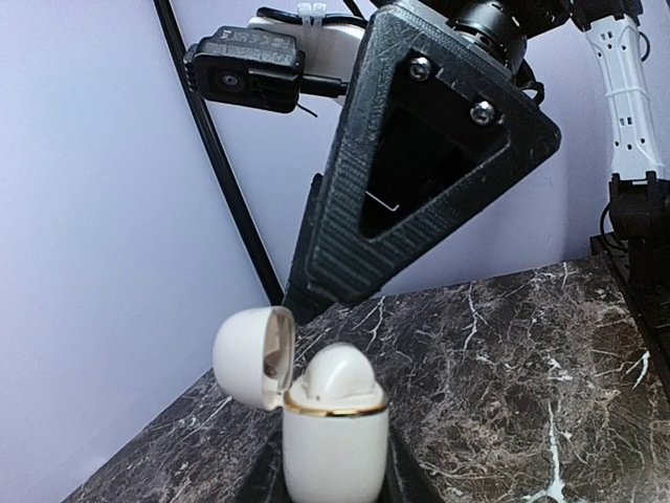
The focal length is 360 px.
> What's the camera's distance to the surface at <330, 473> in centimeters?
Somewhere near 5.7 centimetres.
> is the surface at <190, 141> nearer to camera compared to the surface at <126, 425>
no
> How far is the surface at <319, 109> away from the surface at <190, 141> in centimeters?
Roughly 32.5 centimetres.
